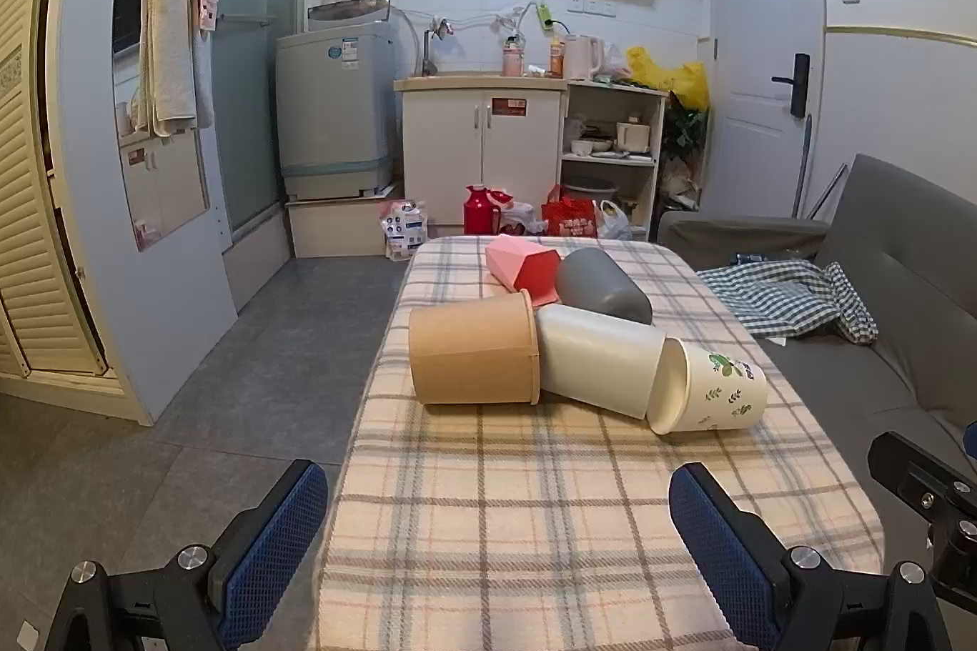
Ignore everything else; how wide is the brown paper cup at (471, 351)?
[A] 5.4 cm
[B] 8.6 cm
B
